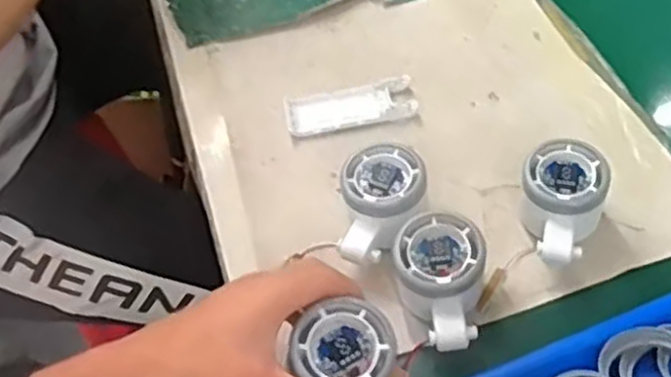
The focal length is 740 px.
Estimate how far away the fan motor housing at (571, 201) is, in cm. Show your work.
Edge pixels: (565, 138), (565, 264)
Actual size ≈ 8.6 cm
Size in pixels = 264 - 138 = 126 px
Distance from the camera = focal length × actual size / size in pixels = 740 × 8.6 / 126 = 50.5 cm
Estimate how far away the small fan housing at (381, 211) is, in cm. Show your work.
Edge pixels: (377, 144), (377, 261)
Actual size ≈ 8.0 cm
Size in pixels = 261 - 144 = 117 px
Distance from the camera = focal length × actual size / size in pixels = 740 × 8.0 / 117 = 50.6 cm
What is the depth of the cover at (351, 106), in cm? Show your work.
Edge pixels: (286, 122), (414, 95)
Actual size ≈ 10.6 cm
Size in pixels = √((414 - 286)² + (122 - 95)²) = 131 px
Distance from the camera = focal length × actual size / size in pixels = 740 × 10.6 / 131 = 59.9 cm
